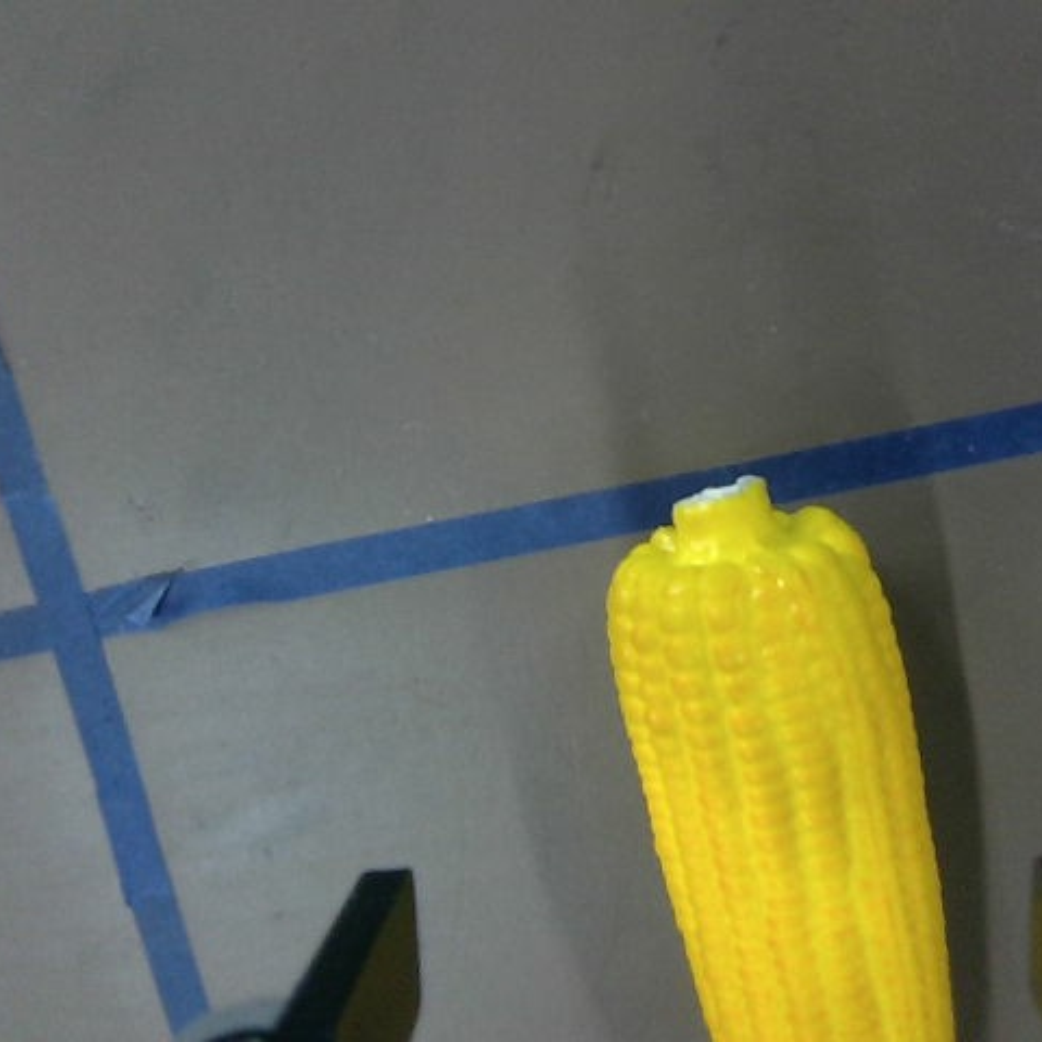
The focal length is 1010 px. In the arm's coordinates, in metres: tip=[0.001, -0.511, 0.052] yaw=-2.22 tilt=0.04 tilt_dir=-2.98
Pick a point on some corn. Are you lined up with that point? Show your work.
Corn: pixel (760, 682)
Spot straight below the gripper: (711, 852)
Error right in the picture ≈ 0.008 m
Error up in the picture ≈ 0.031 m
Picture right, in the arm's axes = (cos(yaw), sin(yaw)) = (cos(-2.22), sin(-2.22)) = (-0.605, -0.797)
Picture up, in the arm's axes = (-sin(yaw), cos(yaw)) = (0.797, -0.605)
Move = error right · picture right + error up · picture up = 0.008 · (-0.605, -0.797) + 0.031 · (0.797, -0.605) = (0.020, -0.025) m
Goal = tip + move = (0.001, -0.511) + (0.020, -0.025) = (0.021, -0.536) m
Length of the move = √(0.020² + (-0.025)²) = 0.032 m
Lined up (within 0.02 m)? 0.032 ≥ 0.02, so no
